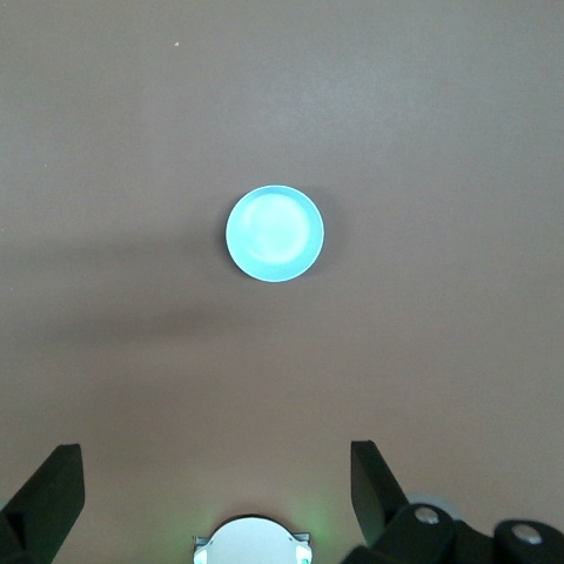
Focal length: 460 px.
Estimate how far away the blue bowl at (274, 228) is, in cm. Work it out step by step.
Actual size ≈ 12.3 cm
Opposite edges: (226, 233), (323, 233)
Apparent size = 323 − 226 = 97 px
Distance = focal length × actual size / apparent size = 460 × 12.3 / 97 = 58.3 cm
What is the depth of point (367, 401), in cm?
66.0
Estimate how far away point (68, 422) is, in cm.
68.5
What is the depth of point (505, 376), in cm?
64.3
